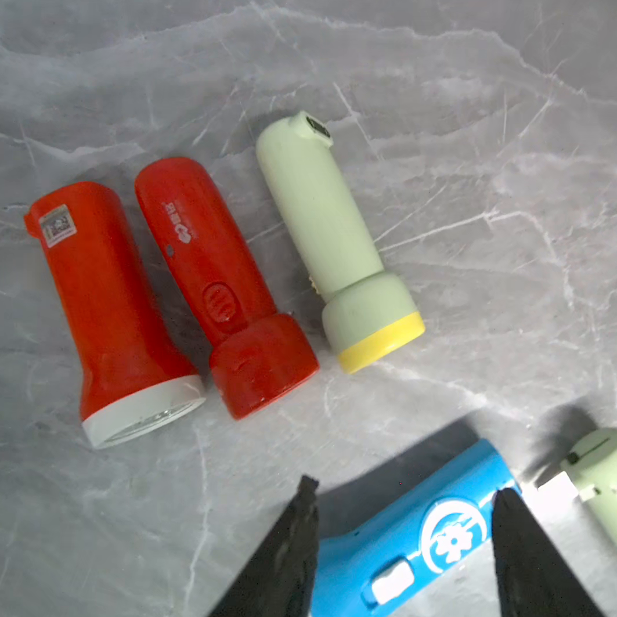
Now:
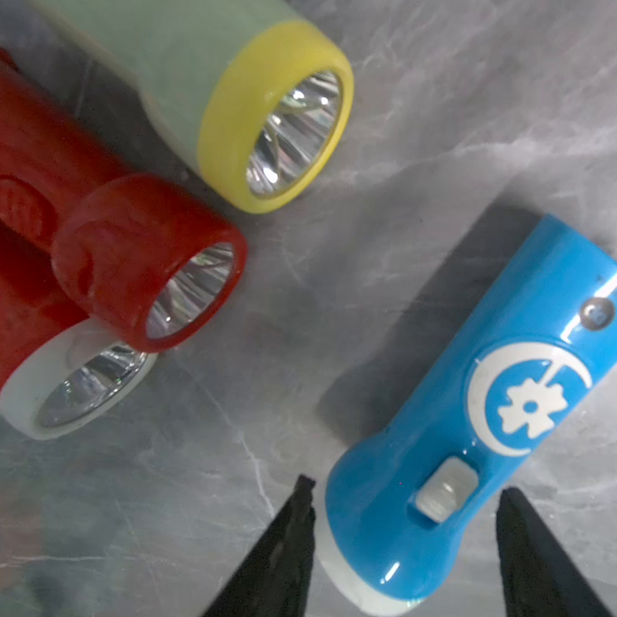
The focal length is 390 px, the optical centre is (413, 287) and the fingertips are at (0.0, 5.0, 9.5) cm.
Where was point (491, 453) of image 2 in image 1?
[424, 564]
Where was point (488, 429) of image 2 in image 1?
[428, 548]
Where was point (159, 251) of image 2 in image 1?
[286, 365]
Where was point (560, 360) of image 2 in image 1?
[476, 518]
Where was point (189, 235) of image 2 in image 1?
[302, 362]
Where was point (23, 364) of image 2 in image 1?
[134, 393]
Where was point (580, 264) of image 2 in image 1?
[499, 470]
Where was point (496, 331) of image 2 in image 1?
[450, 491]
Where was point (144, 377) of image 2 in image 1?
[162, 426]
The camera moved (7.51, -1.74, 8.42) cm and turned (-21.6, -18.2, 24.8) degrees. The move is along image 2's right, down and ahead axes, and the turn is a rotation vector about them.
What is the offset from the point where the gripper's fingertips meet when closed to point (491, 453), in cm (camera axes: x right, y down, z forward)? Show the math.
In image 1: (424, 564)
Lens distortion: small
With the camera's turn undone = (424, 564) rotated by (21.6, 18.2, -24.8) degrees = (619, 349)
Parallax in x = 619 - 491 = 128 px
Pixels from centre = 619 - 413 = 206 px
Depth = (focal length * move right - pixels from centre * move ahead) / parallax = (390 * 7.51 - 206 * 8.42) / 128 = (2928.9 - 1734.52) / 128 = 1194.38 / 128 = 9.3 cm
Right of the camera: about 1.9 cm
Down from the camera: about 3.7 cm
From the fingertips = (right, down, depth) - fingertips = (1.9, 3.7, 9.3) - (0.0, 5.0, 9.5) = (1.9, -1.3, -0.2) cm
Would the fingertips close on that exact spot? maybe
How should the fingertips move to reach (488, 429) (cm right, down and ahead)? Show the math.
In image 1: (428, 548)
Lens distortion: small
With the camera's turn undone = (428, 548) rotated by (21.6, 18.2, -24.8) degrees = (618, 336)
Parallax in x = 618 - 488 = 130 px
Pixels from centre = 618 - 413 = 205 px
Depth = (focal length * move right - pixels from centre * move ahead) / parallax = (390 * 7.51 - 205 * 8.42) / 130 = (2928.9 - 1726.1) / 130 = 1202.8 / 130 = 9.3 cm
Right of the camera: about 1.8 cm
Down from the camera: about 3.1 cm
From the fingertips = (right, down, depth) - fingertips = (1.8, 3.1, 9.3) - (0.0, 5.0, 9.5) = (1.8, -1.9, -0.2) cm
Would the fingertips close on that exact spot? no
